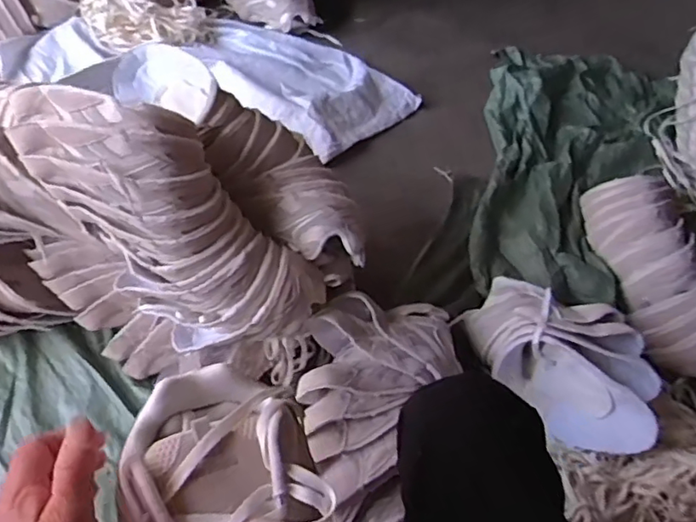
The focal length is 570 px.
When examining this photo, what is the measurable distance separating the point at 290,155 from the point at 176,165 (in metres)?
0.228

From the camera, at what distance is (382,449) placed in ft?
2.340

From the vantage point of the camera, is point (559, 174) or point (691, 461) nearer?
point (691, 461)

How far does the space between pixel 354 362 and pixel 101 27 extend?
1.229m

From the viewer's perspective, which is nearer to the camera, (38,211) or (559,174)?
(38,211)

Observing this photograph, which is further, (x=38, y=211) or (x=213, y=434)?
(x=38, y=211)

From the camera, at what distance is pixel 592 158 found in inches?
54.56

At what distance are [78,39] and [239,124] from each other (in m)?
0.943

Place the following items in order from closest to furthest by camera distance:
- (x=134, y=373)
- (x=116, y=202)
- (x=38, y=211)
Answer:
1. (x=116, y=202)
2. (x=38, y=211)
3. (x=134, y=373)

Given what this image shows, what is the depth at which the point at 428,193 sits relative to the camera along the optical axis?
131.2 cm

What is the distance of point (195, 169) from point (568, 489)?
2.195 ft

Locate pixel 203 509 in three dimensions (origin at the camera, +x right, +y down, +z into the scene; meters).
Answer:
(-0.087, 0.149, 0.335)

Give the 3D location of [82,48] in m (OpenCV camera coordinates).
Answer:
(-0.698, -0.556, 1.472)

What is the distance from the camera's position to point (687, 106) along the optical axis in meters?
1.427

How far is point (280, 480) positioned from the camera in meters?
0.344

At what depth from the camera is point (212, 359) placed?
2.825 feet

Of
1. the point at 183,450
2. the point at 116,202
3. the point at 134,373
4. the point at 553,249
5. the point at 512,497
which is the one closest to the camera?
the point at 183,450

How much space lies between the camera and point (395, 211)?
1317mm

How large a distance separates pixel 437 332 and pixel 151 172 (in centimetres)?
47.6

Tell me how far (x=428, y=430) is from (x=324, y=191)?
1.430ft

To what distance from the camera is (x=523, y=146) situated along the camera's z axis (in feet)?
4.442

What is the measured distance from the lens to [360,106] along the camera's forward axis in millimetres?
1427

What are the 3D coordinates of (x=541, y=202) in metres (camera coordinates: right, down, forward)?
(0.397, -0.119, 1.184)
